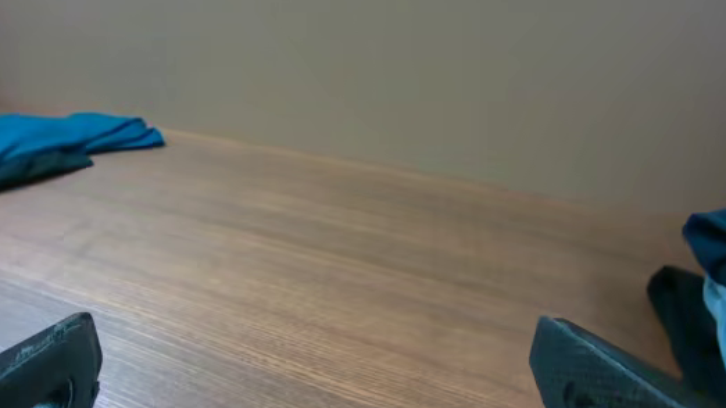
Should the hand be moved left or right to match up with the black garment located at (x=673, y=285)? right
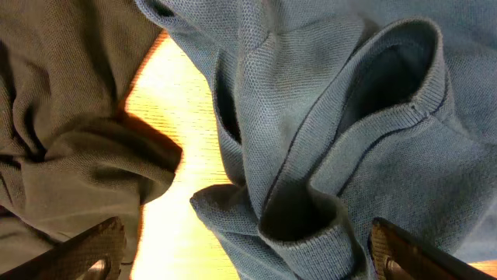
Should the hand be moved left or right to match up with the black garment located at (x=83, y=169)? left
